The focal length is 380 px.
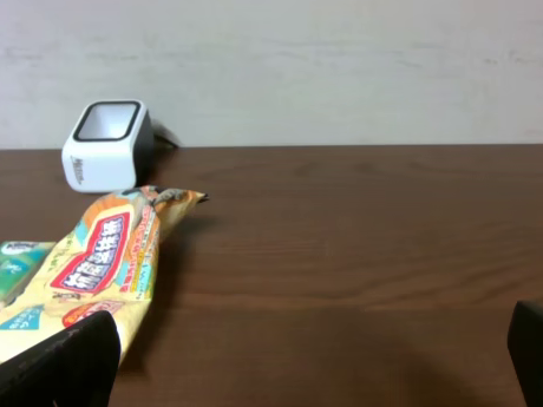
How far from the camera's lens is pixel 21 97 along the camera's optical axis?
23.78 inches

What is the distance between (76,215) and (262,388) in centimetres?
32.0

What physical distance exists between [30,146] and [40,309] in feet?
1.498

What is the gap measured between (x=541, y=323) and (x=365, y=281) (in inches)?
10.47

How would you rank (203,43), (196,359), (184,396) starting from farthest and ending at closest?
(203,43), (196,359), (184,396)

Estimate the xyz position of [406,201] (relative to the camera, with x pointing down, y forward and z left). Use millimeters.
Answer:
(-3, 453, -165)

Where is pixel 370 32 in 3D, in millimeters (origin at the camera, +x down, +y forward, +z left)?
(-236, 514, -137)

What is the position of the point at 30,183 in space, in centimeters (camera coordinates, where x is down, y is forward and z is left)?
(-2.7, 54.3, 32.2)

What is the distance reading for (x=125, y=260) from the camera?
32.4 centimetres

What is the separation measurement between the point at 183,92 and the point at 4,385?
55.7 centimetres

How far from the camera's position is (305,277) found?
0.349 meters

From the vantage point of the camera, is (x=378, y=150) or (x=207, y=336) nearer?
(x=207, y=336)

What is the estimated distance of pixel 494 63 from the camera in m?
0.520

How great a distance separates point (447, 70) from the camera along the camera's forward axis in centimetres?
53.0

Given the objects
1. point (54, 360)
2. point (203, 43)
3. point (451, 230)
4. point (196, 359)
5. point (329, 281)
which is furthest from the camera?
point (203, 43)

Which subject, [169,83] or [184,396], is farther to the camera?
[169,83]

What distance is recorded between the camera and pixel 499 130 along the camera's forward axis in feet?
1.869

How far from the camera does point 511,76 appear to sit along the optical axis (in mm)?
526

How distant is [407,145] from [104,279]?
1.544 feet

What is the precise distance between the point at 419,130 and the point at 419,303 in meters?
0.351

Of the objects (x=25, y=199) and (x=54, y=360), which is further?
(x=25, y=199)

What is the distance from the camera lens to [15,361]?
0.236 feet

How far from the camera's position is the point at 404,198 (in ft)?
1.495
